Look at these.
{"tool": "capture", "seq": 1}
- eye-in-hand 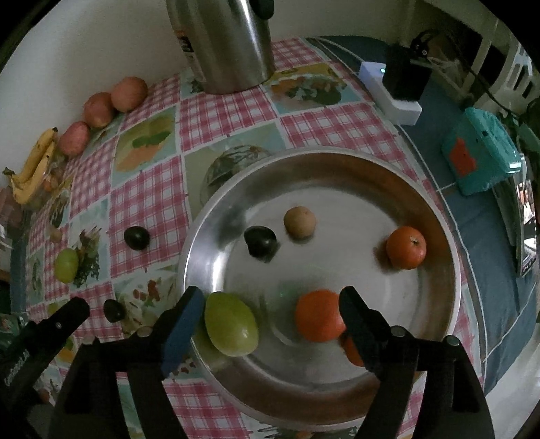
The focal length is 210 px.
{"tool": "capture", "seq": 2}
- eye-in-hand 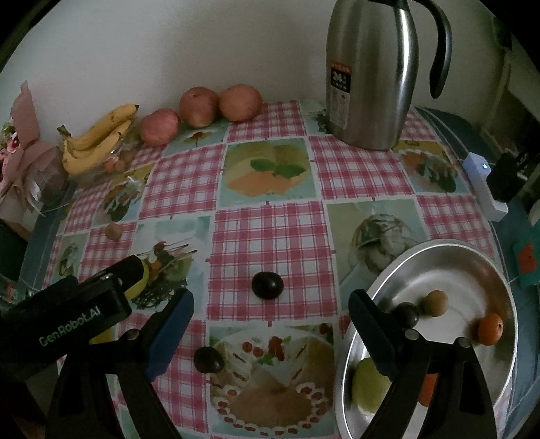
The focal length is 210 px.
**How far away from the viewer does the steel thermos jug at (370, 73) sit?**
about 0.182 m

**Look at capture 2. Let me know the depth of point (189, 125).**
about 0.346 m

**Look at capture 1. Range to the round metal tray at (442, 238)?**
about 0.134 m

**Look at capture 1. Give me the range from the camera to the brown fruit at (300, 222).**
about 0.163 m

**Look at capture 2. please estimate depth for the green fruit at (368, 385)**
about 0.105 m

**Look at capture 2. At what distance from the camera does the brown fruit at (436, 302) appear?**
about 0.135 m

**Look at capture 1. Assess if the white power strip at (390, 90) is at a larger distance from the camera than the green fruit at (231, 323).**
yes

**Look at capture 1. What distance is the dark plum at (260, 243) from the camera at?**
about 0.165 m

